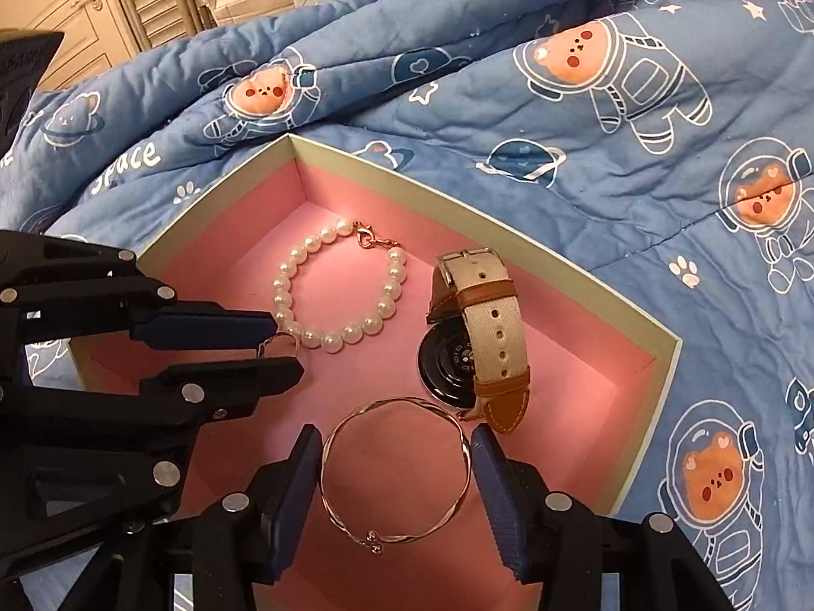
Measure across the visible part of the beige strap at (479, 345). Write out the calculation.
True span ≈ 5.7 cm
Edges: (461, 252), (496, 430)
Span in pixels = √((496 - 461)² + (430 - 252)²) = 181 px
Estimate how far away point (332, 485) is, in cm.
13.4
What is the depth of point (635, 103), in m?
0.13
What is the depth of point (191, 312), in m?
0.12
